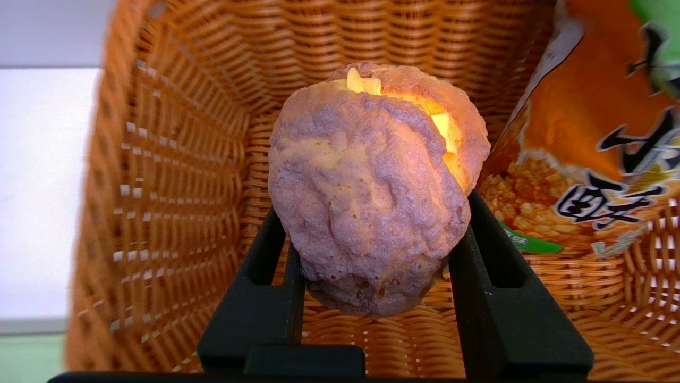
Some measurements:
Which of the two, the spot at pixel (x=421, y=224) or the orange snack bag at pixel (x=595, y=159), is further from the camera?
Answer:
The orange snack bag at pixel (x=595, y=159)
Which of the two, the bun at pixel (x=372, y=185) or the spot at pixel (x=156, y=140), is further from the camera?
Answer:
The spot at pixel (x=156, y=140)
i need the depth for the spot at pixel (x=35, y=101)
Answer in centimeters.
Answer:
22.0 centimeters
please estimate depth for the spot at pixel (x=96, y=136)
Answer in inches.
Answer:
5.0 inches
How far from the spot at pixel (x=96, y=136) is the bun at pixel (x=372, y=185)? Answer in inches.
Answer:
4.3 inches
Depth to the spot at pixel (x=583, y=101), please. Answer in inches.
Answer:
5.0 inches
